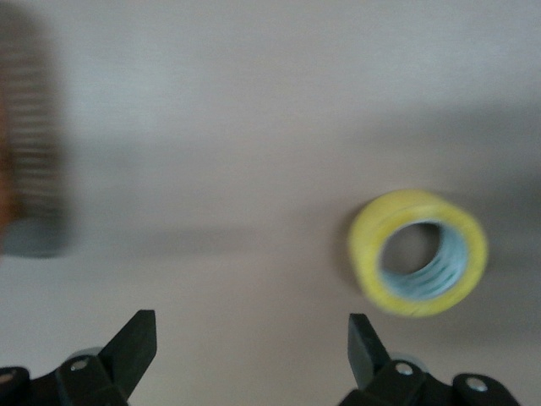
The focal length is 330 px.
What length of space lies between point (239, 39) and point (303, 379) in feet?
1.216

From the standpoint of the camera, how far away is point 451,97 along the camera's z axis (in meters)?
0.287

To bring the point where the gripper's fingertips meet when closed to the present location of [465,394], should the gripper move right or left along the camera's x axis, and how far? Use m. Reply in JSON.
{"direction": "right", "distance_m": 0.065}

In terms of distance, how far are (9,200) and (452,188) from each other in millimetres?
442

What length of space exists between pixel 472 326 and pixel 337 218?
7.61 inches

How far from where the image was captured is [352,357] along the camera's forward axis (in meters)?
0.142

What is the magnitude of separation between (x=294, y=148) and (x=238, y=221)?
0.301 feet

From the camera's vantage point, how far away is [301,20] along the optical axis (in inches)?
10.88

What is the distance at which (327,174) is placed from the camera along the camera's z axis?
31.4 cm

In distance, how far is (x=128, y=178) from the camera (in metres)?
0.325

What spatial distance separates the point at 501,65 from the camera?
0.277 m

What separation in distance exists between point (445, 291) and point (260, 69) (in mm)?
265

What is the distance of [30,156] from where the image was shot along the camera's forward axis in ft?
1.051

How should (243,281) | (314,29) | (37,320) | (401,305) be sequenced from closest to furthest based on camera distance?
1. (314,29)
2. (401,305)
3. (243,281)
4. (37,320)

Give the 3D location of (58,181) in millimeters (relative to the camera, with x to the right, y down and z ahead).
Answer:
(-216, -25, 328)

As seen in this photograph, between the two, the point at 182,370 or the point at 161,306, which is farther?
the point at 182,370

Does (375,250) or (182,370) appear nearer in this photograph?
(375,250)

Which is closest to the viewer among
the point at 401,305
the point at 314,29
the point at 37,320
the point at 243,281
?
the point at 314,29

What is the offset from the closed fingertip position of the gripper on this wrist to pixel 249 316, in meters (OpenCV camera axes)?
(-0.016, 0.061, 0.201)

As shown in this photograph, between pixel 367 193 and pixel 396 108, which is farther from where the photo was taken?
pixel 367 193

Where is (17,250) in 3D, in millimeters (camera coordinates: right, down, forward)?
(-279, 48, 355)

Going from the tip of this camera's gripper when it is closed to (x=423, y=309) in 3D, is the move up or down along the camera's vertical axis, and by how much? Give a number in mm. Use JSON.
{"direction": "down", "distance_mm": 34}

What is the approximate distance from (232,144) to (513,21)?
0.256 metres

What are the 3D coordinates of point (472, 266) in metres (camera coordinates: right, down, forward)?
(0.183, 0.055, 0.298)

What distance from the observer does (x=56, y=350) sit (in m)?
0.395

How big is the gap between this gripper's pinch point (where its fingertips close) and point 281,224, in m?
0.174

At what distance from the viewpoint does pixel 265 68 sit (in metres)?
0.289
